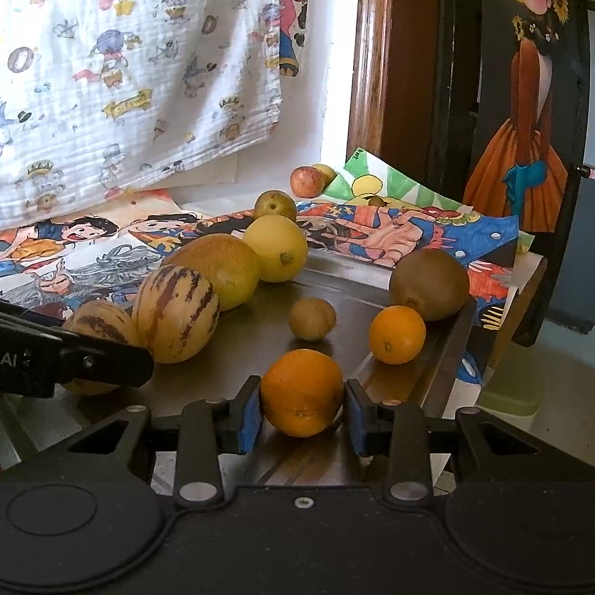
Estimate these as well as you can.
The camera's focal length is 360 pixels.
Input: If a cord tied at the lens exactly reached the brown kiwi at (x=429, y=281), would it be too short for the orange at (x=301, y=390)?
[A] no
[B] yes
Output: [A]
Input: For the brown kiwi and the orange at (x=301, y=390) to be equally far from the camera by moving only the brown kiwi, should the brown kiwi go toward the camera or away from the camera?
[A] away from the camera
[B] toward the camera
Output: [B]
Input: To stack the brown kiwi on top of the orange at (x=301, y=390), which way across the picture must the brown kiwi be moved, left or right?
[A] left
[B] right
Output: [A]
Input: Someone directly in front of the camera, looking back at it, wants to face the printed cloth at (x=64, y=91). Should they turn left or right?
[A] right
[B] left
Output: [A]
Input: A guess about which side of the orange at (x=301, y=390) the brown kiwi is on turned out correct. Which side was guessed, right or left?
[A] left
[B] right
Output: [B]
